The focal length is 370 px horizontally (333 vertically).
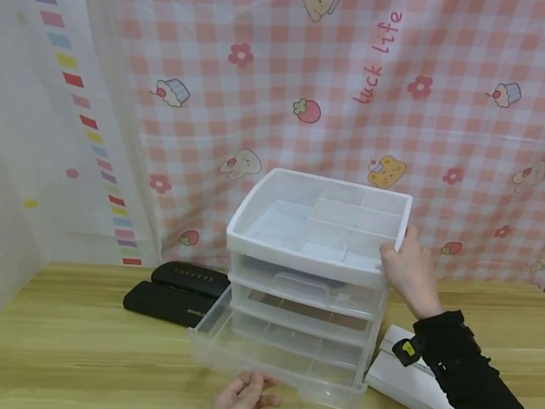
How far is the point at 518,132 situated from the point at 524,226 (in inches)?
8.77

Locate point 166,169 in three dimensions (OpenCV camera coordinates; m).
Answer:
(-0.160, -0.060, 0.596)

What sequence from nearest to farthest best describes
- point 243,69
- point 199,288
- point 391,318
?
1. point 243,69
2. point 391,318
3. point 199,288

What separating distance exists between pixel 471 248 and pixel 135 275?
25.35 inches

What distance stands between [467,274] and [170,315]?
582 mm

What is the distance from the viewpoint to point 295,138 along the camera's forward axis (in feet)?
1.959

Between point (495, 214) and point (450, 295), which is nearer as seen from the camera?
point (495, 214)

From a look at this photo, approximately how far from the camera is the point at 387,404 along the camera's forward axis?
50.6cm

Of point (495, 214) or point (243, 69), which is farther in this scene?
point (495, 214)

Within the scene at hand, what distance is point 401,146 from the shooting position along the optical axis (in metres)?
0.601

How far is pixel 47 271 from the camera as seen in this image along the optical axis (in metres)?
0.761

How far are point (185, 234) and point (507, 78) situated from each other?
0.623 metres

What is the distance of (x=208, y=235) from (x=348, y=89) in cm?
39.1

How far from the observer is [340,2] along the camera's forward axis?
18.54 inches

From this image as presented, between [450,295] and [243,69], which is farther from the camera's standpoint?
[450,295]

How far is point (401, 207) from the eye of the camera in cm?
53.8

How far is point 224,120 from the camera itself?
552 mm

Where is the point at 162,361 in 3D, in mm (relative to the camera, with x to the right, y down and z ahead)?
(-159, 258, 585)

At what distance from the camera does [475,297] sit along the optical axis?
694mm

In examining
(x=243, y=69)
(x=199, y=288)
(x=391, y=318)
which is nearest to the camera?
(x=243, y=69)

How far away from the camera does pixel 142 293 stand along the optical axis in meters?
0.684

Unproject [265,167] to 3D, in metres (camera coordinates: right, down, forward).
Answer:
(-0.011, -0.070, 0.634)

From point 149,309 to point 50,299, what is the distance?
6.91 inches
